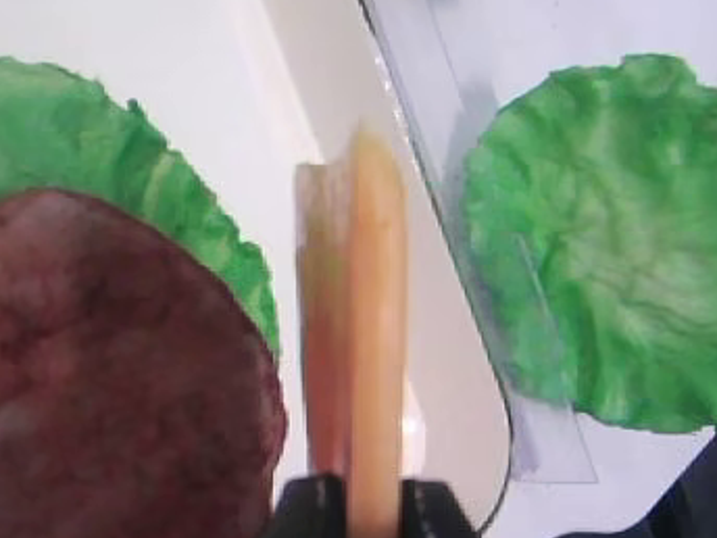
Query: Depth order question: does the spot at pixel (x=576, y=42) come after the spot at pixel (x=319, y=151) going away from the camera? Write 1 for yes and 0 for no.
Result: 1
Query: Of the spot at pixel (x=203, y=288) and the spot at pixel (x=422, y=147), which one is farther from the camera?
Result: spot at pixel (x=422, y=147)
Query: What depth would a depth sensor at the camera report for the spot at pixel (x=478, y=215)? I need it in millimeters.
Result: 304
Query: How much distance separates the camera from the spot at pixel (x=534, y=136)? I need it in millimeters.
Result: 302
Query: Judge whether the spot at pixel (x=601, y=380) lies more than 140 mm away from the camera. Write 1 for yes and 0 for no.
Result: 1
